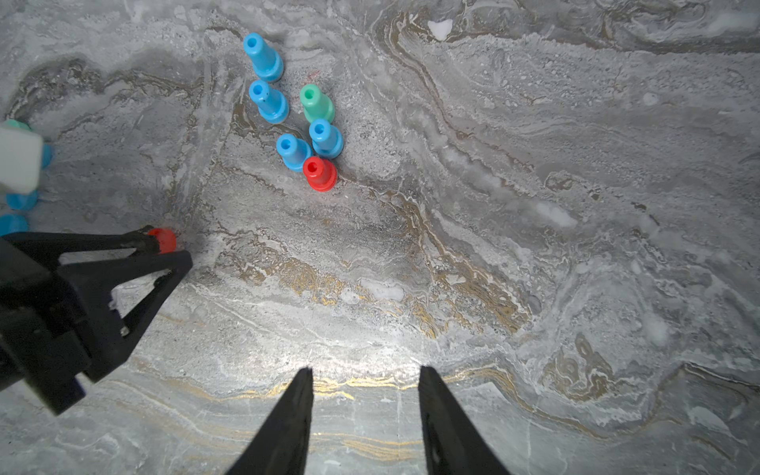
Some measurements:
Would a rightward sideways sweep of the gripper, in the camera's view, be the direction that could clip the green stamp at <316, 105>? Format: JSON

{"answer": "no"}

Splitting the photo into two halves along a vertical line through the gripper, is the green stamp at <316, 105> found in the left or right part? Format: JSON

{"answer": "left"}

